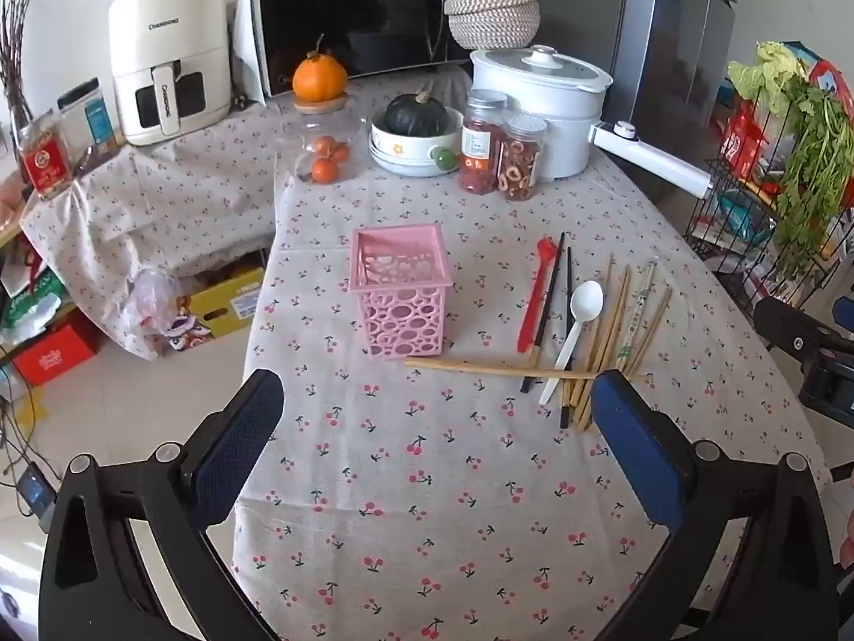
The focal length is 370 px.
Prompt: Who's closer to the camera, the red spoon at <545, 247> or the pink lattice holder at <398, 266>?
Response: It's the pink lattice holder.

Prompt: How wide does the pink lattice holder at <398, 266> measure? Use millimeters.
Response: Around 69 mm across.

Prompt: the depth at the white spoon at <589, 296>? Use millimeters.
Response: 390 mm from the camera.

Prompt: What is the maximum extent of the pink lattice holder at <398, 266>? Use millimeters.
Response: About 118 mm, I think.

